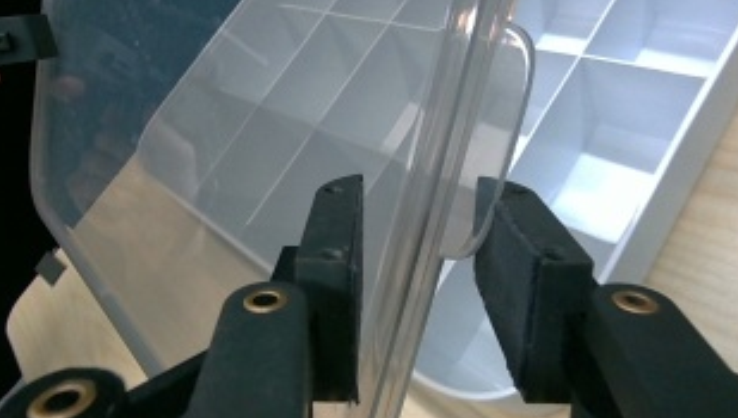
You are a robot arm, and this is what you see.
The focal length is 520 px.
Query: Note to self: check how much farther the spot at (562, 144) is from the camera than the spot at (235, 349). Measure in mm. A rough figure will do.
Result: about 192 mm
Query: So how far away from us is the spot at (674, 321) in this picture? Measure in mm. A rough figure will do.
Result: about 66 mm
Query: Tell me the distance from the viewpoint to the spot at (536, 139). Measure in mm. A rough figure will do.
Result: about 233 mm
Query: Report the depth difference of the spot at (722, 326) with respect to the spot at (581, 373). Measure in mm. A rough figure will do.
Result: about 137 mm
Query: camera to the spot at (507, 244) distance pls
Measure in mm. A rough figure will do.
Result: about 85 mm
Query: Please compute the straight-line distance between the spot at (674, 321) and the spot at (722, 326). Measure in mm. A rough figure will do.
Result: about 180 mm
